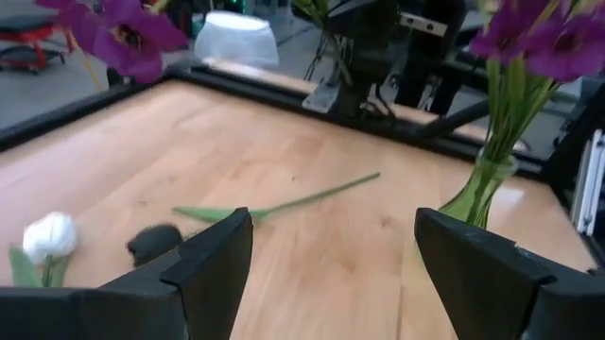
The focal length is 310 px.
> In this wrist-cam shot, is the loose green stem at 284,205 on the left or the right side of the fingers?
Left.
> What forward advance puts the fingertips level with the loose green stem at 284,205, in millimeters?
237 mm.
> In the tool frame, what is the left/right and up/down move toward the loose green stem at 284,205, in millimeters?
The gripper should go 36 mm to the left and 108 mm down.
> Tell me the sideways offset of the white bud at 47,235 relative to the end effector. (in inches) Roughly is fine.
From here, 9 in to the left.
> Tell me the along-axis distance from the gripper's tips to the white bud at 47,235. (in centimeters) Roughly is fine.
Estimated 12 cm.
